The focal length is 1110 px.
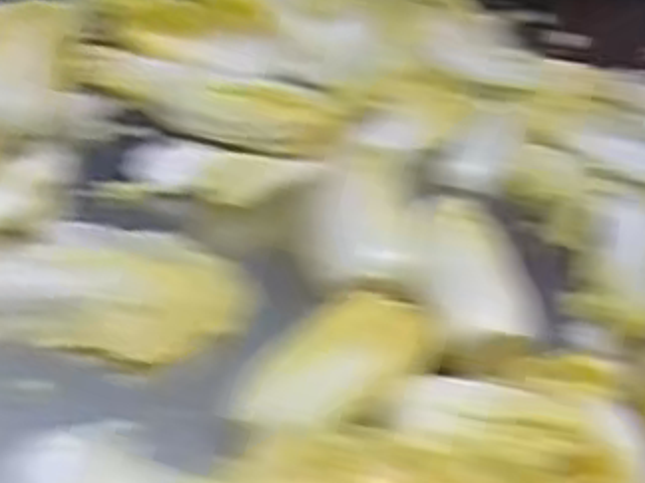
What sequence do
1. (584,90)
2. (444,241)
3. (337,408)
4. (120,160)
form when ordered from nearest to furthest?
(337,408), (444,241), (120,160), (584,90)

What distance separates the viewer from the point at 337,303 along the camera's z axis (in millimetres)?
609

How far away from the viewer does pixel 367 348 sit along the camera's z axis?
582 millimetres

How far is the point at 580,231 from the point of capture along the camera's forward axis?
0.721 meters

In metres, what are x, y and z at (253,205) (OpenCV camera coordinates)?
(-0.042, -0.022, 0.683)

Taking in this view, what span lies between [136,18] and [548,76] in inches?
11.92

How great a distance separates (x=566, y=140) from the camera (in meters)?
0.766

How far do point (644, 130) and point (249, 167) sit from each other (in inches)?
11.14

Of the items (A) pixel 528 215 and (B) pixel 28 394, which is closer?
(B) pixel 28 394

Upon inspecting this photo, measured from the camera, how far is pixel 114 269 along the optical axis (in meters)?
0.637

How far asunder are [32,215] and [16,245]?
0.089 feet

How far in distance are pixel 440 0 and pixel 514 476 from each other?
18.21 inches

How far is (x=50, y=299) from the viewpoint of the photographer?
617 millimetres

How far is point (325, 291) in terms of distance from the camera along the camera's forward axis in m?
0.620

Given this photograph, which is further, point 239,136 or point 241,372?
point 239,136

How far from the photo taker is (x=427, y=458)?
1.732 ft

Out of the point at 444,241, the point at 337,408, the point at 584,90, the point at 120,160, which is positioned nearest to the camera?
the point at 337,408

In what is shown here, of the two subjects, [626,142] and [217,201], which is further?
[626,142]

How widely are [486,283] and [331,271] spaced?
0.087 meters

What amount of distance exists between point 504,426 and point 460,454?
0.102 feet

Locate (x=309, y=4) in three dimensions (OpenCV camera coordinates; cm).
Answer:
(-1.0, -17.8, 83.2)

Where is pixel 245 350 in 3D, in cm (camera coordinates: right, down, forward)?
(-4.1, 5.8, 58.7)

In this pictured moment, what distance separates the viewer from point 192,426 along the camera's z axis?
0.546 meters
